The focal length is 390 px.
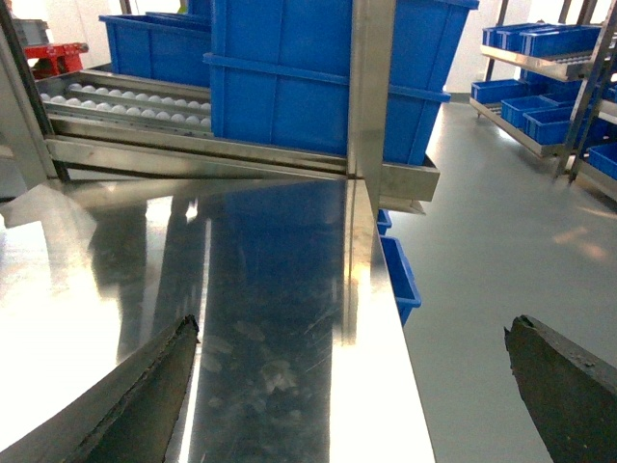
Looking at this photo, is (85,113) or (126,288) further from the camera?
(85,113)

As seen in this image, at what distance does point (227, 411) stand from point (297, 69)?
0.618 metres

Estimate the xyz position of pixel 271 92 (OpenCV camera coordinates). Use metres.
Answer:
(-0.086, -0.291, 0.755)

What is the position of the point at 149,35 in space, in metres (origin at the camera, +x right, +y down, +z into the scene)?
(-0.479, -0.594, 1.107)

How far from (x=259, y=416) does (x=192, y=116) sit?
2.793 feet

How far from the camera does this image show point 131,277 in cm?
47.0

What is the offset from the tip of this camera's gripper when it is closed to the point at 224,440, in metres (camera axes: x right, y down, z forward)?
(-0.078, 0.129, 0.188)

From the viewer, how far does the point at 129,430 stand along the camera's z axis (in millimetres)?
73

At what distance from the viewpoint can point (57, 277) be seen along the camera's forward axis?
469 millimetres

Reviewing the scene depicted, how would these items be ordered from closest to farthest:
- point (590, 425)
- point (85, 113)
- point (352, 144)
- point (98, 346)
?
1. point (590, 425)
2. point (98, 346)
3. point (352, 144)
4. point (85, 113)

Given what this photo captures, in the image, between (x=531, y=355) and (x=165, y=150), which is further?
(x=165, y=150)

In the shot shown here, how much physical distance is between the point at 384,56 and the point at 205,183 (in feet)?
1.283

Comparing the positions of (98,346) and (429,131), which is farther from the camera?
(429,131)

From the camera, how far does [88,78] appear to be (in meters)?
1.110

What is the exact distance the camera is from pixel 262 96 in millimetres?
761

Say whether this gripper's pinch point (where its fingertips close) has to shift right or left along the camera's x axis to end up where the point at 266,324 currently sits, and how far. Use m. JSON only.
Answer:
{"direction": "left", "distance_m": 0.059}

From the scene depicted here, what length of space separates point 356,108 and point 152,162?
0.407 metres

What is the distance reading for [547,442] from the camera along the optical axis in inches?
3.35

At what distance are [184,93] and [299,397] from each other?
105.7cm

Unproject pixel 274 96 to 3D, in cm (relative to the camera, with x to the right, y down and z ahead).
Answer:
(-8.1, -28.3, 76.0)

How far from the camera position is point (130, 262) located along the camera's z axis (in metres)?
0.498

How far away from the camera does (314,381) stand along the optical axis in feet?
1.103

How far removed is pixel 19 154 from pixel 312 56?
0.581m

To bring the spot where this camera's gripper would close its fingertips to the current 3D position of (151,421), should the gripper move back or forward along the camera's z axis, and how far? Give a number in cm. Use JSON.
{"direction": "back", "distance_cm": 2.0}

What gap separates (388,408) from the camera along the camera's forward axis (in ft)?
1.025

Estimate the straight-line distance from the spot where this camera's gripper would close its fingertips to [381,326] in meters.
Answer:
0.309

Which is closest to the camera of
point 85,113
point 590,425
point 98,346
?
point 590,425
